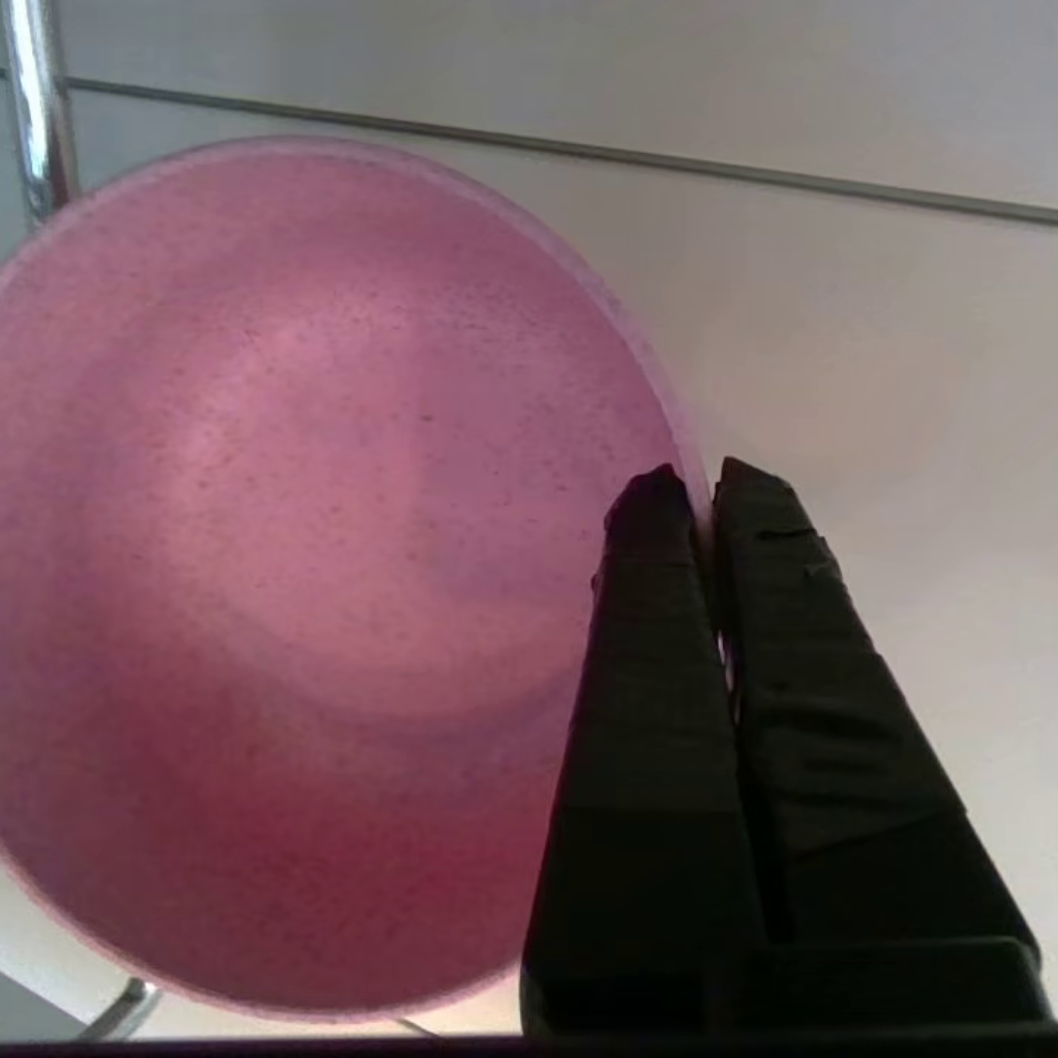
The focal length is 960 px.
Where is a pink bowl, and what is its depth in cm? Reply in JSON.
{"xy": [263, 575], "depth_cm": 18.8}
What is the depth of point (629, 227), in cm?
20.5
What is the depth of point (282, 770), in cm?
18.5
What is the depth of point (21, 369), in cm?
15.6
